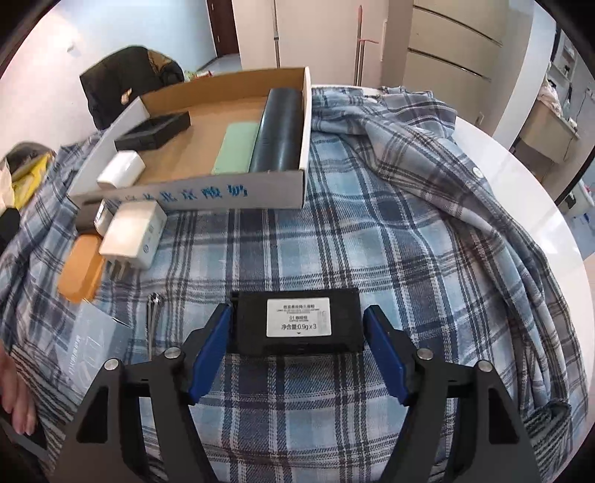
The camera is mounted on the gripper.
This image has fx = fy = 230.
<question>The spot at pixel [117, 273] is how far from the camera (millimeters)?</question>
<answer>136 mm or so.</answer>
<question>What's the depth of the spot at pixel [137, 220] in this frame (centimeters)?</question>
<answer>I'd estimate 13.7 cm.</answer>
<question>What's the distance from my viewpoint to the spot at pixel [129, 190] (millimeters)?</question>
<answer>The spot at pixel [129, 190] sits about 135 mm away.</answer>
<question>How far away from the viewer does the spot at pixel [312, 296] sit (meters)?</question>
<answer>Maybe 0.108 m.</answer>
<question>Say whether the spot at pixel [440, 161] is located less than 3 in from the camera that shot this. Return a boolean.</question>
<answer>False</answer>
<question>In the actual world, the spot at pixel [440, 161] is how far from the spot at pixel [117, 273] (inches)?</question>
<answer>About 10.2 in apart.</answer>
